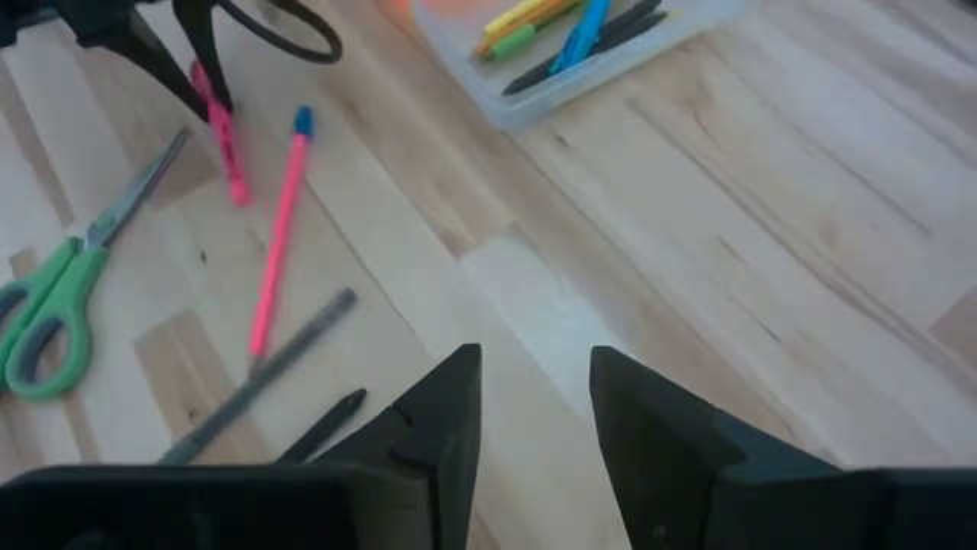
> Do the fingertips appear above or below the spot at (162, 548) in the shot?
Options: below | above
above
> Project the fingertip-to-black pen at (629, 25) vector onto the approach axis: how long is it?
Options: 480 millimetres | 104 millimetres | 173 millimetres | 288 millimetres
288 millimetres
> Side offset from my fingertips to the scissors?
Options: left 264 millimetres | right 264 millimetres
left 264 millimetres
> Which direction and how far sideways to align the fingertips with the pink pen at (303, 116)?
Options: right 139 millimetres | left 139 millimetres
left 139 millimetres
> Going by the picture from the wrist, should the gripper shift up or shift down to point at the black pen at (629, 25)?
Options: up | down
up
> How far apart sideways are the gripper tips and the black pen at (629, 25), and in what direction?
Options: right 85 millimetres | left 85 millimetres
right 85 millimetres
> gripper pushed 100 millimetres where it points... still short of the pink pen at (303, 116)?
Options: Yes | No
Yes
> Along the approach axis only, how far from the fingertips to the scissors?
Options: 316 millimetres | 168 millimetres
168 millimetres
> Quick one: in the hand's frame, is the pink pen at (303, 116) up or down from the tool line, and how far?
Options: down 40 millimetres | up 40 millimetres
up 40 millimetres
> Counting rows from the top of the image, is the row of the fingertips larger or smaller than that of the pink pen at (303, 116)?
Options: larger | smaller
larger
